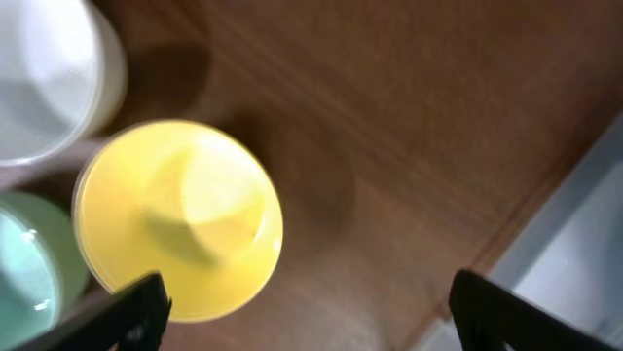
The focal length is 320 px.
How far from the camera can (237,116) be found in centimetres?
21.6

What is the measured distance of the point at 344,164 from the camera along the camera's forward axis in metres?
0.222

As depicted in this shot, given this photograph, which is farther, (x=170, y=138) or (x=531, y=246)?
(x=531, y=246)

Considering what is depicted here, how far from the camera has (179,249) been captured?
0.227 m

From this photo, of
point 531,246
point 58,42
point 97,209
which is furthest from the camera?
point 531,246

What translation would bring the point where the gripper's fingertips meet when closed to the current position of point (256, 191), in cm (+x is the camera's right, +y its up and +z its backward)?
(-3.8, 2.3, -12.6)

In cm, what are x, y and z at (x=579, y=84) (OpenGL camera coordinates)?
(18.1, 6.2, -21.1)

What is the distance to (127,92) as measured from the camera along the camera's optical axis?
0.702 feet

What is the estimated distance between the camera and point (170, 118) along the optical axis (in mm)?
217

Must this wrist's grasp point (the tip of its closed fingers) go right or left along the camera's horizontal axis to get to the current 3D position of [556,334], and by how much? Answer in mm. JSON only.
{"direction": "right", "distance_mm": 46}

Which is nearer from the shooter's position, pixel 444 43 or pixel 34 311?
pixel 444 43

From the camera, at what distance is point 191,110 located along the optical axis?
0.216 m

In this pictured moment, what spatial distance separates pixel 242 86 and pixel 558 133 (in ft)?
0.721

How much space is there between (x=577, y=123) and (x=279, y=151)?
207mm

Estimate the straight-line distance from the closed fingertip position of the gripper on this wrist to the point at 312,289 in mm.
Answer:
153

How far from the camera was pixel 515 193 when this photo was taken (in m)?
0.225

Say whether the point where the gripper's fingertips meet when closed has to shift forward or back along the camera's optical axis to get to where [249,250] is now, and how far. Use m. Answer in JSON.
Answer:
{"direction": "forward", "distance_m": 0.130}

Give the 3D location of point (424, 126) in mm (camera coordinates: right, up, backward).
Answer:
(78, 35, -217)

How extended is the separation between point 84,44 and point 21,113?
64 mm

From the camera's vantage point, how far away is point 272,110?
21.6 cm

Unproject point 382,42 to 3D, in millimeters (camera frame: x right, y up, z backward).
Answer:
(46, 88, -207)

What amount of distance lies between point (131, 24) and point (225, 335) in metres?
0.234

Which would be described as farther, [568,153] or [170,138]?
[568,153]

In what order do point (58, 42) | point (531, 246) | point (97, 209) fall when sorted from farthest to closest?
1. point (531, 246)
2. point (58, 42)
3. point (97, 209)

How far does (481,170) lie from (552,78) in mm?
76

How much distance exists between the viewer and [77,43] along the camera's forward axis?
20.6 centimetres

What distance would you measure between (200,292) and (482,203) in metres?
0.206
